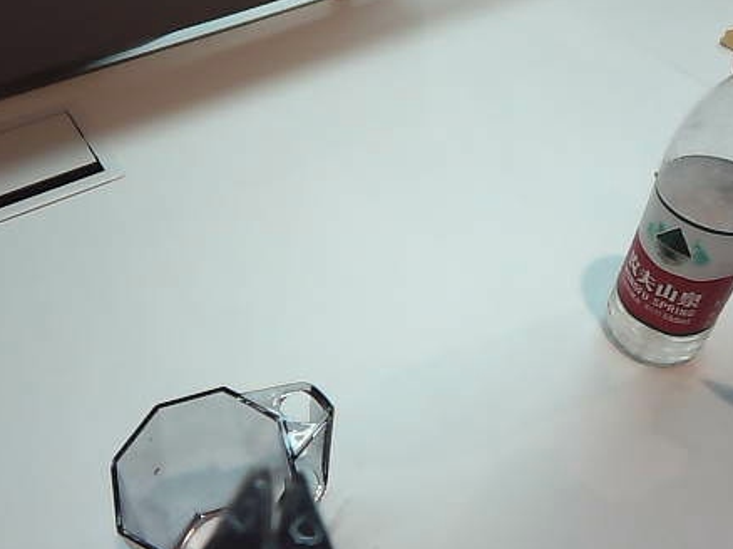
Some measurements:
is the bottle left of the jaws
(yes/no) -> no
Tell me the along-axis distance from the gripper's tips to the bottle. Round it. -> 28 cm
